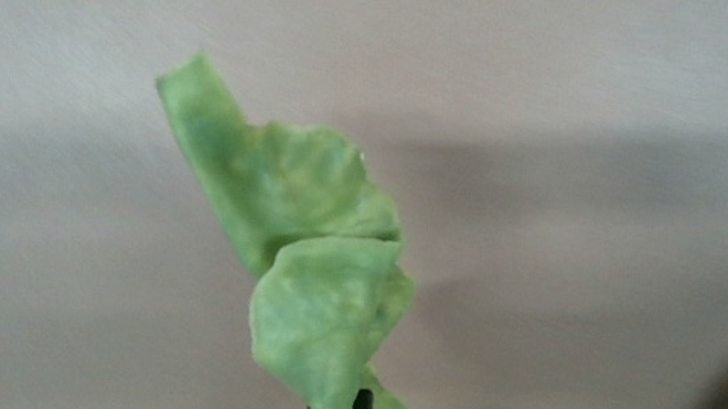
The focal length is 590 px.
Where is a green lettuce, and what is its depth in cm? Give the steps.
Pixel: (306, 222)
Endpoints: (256, 276), (399, 225)
Apparent size = √((399 - 256)² + (276 - 225)²) = 152 px
Physical size ≈ 3.6 cm
Depth = focal length · physical size / apparent size = 590 · 3.6 / 152 = 14.0 cm
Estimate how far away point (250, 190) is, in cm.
13.6
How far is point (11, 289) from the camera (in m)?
0.243
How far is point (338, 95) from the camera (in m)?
0.231
